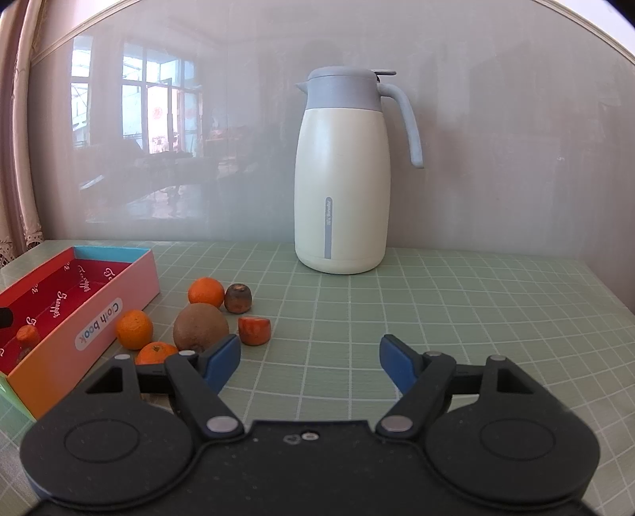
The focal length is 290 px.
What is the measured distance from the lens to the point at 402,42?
346mm

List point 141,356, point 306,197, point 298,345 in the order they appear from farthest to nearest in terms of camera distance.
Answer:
1. point 306,197
2. point 298,345
3. point 141,356

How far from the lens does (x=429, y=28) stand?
12.84 inches

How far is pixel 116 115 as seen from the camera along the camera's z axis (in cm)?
44.3

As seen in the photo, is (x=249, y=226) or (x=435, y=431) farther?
(x=249, y=226)

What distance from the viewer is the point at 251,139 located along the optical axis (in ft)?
1.46

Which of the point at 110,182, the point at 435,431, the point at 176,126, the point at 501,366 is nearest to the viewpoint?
the point at 435,431

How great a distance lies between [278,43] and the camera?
37.1 centimetres

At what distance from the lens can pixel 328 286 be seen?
0.35 m

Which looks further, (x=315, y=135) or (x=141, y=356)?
(x=315, y=135)

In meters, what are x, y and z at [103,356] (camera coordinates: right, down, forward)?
(-0.200, 0.083, 0.226)

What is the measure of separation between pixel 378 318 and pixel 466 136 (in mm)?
337

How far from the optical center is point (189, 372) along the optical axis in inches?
3.08

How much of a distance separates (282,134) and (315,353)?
347 mm

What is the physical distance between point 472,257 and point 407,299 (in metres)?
0.19

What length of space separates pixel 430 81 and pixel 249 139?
1.018 feet

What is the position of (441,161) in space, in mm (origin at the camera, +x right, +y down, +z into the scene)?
(208, -174, 419)

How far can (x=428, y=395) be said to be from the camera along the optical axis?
0.219 feet

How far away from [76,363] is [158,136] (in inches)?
17.02

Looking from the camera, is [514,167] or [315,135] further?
[514,167]

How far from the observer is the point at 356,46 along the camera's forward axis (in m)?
0.36

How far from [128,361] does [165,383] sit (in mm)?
14

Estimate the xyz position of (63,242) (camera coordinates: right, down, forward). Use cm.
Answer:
(-57.5, -6.4, 50.8)
